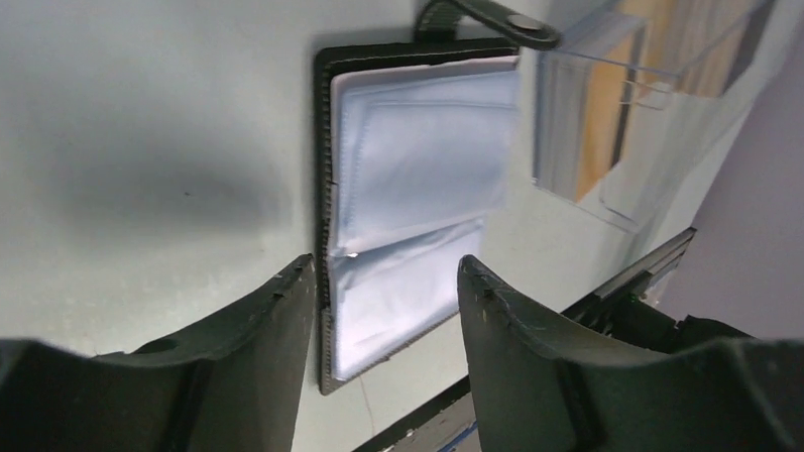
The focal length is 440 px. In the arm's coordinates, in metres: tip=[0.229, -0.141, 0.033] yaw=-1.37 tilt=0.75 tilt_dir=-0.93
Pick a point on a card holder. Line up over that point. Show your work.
Card holder: pixel (405, 225)
Where the gripper would land: (347, 235)
Offset right in the picture ≈ 0.029 m
Offset up in the picture ≈ -0.008 m, ignoring height (the point only appears above the landing spot because of the viewpoint)
Picture right, in the arm's axes = (cos(yaw), sin(yaw)) = (cos(-1.37), sin(-1.37)) = (0.199, -0.980)
Picture up, in the arm's axes = (-sin(yaw), cos(yaw)) = (0.980, 0.199)
Move = offset right * picture right + offset up * picture up = 0.029 * (0.199, -0.980) + (-0.008) * (0.980, 0.199) = (-0.002, -0.030) m
Goal = tip + move = (0.229, -0.141) + (-0.002, -0.030) = (0.227, -0.171) m
Distance to move = sqrt((-0.002)^2 + (-0.030)^2) = 0.030 m
Already lined up (within 0.02 m)? 0.030 >= 0.02, so no
